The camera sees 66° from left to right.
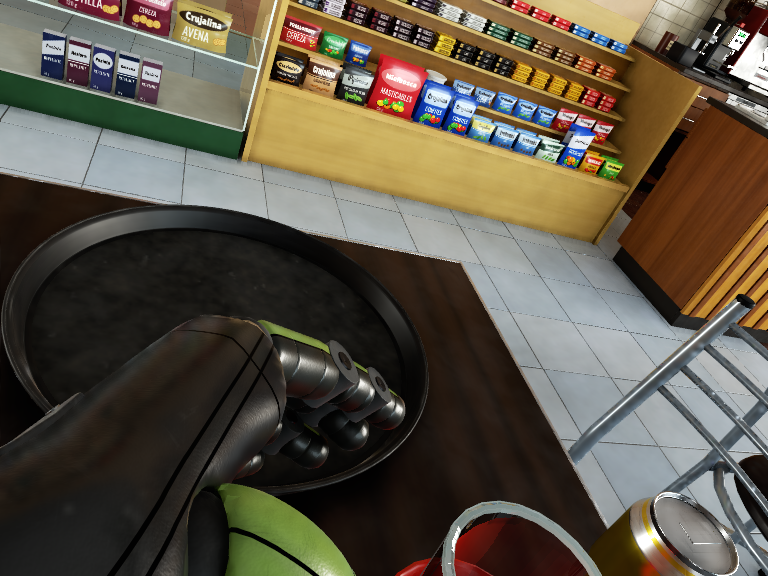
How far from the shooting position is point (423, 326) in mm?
640

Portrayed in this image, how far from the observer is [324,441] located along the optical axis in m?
0.223

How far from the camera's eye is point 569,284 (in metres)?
2.721

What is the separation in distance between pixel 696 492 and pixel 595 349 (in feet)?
2.109

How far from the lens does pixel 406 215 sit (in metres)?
2.670

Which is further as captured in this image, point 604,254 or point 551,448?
point 604,254

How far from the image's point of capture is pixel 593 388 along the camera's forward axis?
6.875 feet

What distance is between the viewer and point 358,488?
0.439m

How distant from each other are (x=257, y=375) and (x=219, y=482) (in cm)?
2.8

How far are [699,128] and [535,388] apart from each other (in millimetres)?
1690

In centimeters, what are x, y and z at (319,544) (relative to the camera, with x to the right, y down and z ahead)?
(-1.1, 4.4, 10.0)

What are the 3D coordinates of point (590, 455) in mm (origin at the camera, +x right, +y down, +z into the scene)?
(629, 510, 1793)

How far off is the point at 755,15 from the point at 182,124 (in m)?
4.133

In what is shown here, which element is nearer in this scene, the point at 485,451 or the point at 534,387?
the point at 485,451

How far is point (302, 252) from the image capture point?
2.151 ft

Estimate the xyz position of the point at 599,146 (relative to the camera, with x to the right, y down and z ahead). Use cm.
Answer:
(113.7, -74.6, 310.4)

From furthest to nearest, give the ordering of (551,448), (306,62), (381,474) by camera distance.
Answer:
(306,62) > (551,448) > (381,474)

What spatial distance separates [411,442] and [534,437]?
0.136 m

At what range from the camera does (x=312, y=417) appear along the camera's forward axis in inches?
8.37

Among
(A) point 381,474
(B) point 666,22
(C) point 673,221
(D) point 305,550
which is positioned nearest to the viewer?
(D) point 305,550

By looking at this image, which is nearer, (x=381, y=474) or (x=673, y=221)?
(x=381, y=474)

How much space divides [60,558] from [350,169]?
8.704 ft

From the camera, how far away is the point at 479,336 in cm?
66.5
